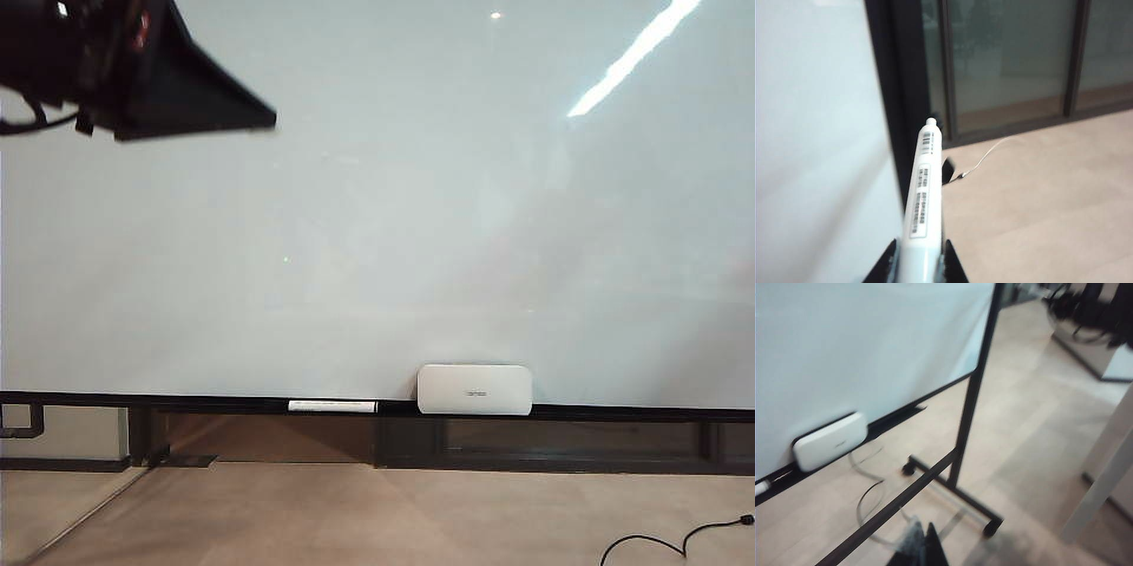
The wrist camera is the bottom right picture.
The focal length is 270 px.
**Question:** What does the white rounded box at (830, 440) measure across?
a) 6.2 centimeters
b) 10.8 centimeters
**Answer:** a

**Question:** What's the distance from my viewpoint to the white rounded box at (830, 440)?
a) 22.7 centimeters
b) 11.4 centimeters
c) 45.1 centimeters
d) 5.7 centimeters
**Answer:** c

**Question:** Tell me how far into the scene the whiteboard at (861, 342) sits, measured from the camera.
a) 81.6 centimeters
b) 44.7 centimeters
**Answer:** b

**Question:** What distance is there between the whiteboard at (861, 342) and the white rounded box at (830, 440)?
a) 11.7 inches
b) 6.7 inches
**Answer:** b

